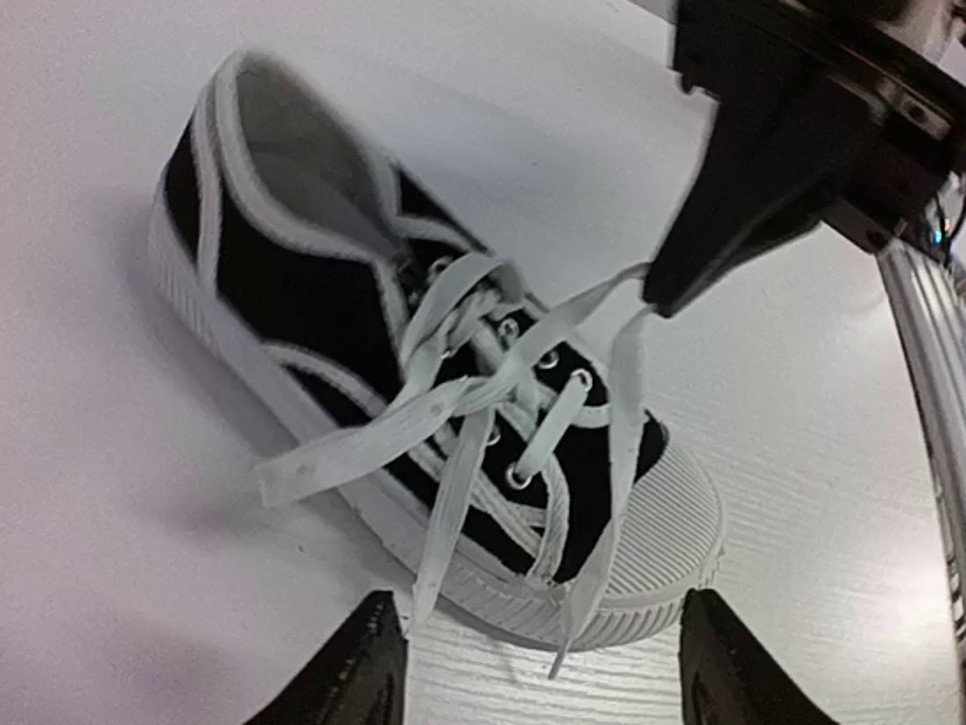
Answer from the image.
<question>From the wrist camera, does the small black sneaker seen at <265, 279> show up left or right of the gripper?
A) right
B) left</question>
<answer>B)</answer>
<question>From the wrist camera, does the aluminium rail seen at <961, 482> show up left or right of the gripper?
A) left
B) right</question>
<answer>B)</answer>
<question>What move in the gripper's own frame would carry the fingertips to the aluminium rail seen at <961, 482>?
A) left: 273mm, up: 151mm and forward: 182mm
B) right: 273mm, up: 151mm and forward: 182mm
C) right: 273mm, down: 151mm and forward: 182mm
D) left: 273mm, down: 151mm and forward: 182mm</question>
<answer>C)</answer>
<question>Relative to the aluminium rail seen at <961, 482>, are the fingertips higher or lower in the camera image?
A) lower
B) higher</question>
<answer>A)</answer>
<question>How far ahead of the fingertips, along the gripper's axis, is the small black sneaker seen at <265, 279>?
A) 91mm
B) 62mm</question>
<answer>A)</answer>
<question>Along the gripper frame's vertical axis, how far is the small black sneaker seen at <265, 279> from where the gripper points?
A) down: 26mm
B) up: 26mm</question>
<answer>B)</answer>
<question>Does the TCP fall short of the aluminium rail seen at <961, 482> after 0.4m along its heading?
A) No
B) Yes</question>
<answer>A)</answer>
